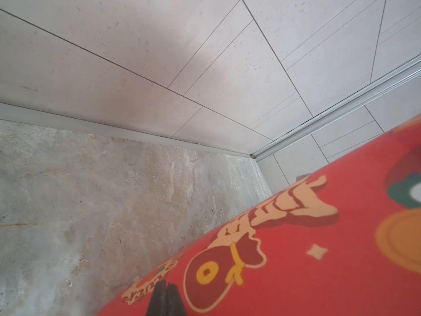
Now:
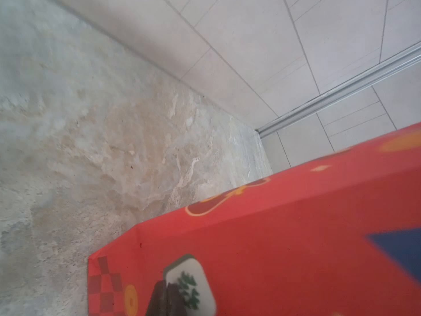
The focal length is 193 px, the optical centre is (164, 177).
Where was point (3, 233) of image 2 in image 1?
out of view
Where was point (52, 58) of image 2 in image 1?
[31, 205]
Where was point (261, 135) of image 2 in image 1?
[257, 159]
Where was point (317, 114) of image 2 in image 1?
[312, 135]
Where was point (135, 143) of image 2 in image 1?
[138, 262]
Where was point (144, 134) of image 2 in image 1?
[145, 243]
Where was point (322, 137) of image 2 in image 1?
[320, 158]
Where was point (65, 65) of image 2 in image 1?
[47, 204]
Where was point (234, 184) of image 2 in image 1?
hidden
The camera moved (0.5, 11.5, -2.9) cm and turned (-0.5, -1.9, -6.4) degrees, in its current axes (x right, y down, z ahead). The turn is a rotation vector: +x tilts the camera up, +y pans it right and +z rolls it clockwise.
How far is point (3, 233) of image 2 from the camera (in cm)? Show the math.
Match in image 1: out of view, so can't triangulate
Depth ~ 12.3 cm
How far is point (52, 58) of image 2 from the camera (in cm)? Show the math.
Match in image 1: (31, 205)
Lens distortion: small, but non-square pixels can throw off triangulation
Depth ~ 18.6 cm
